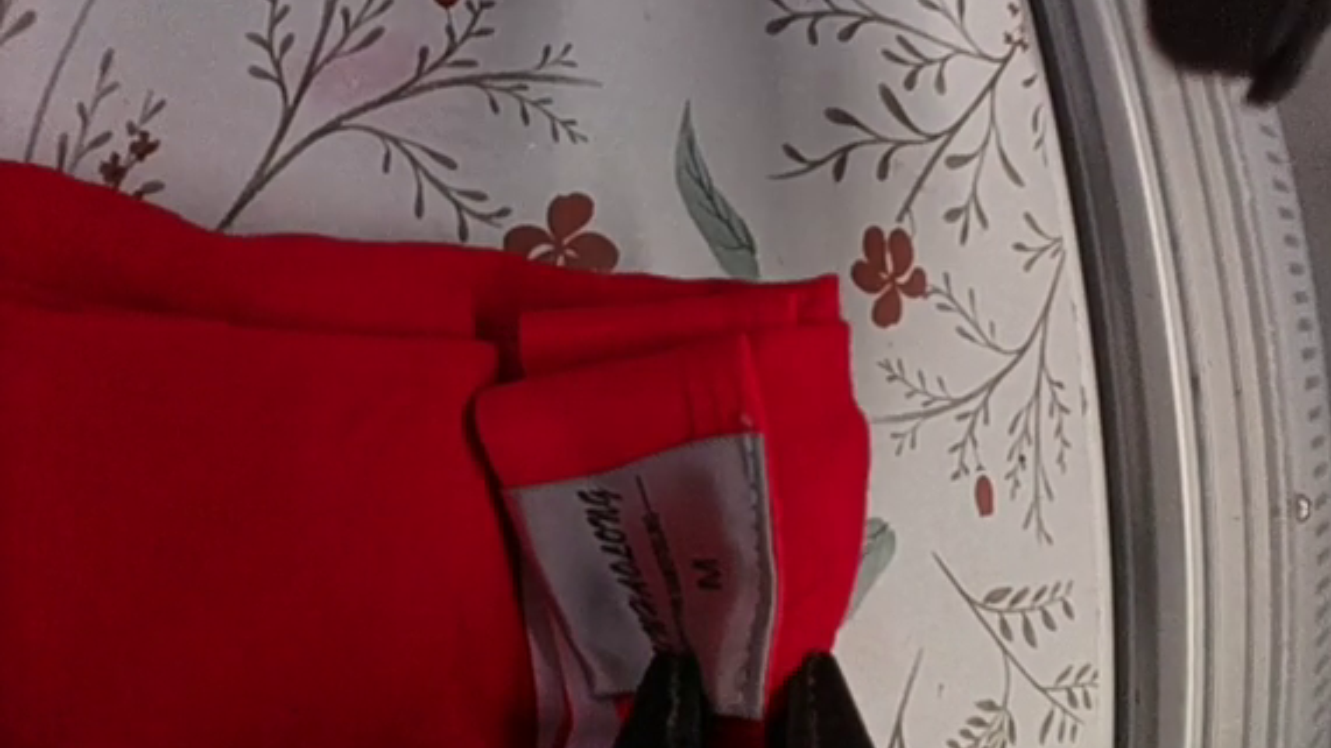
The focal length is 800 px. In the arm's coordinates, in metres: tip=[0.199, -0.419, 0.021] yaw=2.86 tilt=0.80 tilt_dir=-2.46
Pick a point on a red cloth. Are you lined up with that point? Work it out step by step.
Red cloth: at (266, 637)
Going straight down, the gripper lands at: (742, 684)
Gap right in the picture: about -0.058 m
Gap up in the picture: about 0.008 m
Picture right, in the arm's axes = (cos(yaw), sin(yaw)) = (cos(2.86), sin(2.86)) = (-0.961, 0.278)
Picture up, in the arm's axes = (-sin(yaw), cos(yaw)) = (-0.278, -0.961)
Move = gap right * picture right + gap up * picture up = -0.058 * (-0.961, 0.278) + 0.008 * (-0.278, -0.961) = (0.054, -0.024) m
Target = tip + move = (0.199, -0.419) + (0.054, -0.024) = (0.253, -0.443) m
Distance to move = sqrt(0.054^2 + (-0.024)^2) = 0.059 m
Lined up (within 0.02 m)? 0.059 >= 0.02, so no
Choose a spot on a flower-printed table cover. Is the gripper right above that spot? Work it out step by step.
Flower-printed table cover: at (572, 1)
Going straight down, the gripper lands at: (742, 684)
Gap right in the picture: about -0.018 m
Gap up in the picture: about 0.104 m
Picture right, in the arm's axes = (cos(yaw), sin(yaw)) = (cos(2.86), sin(2.86)) = (-0.961, 0.278)
Picture up, in the arm's axes = (-sin(yaw), cos(yaw)) = (-0.278, -0.961)
Move = gap right * picture right + gap up * picture up = -0.018 * (-0.961, 0.278) + 0.104 * (-0.278, -0.961) = (-0.012, -0.105) m
Target = tip + move = (0.199, -0.419) + (-0.012, -0.105) = (0.187, -0.524) m
Distance to move = sqrt((-0.012)^2 + (-0.105)^2) = 0.106 m
Lined up (within 0.02 m)? 0.106 >= 0.02, so no
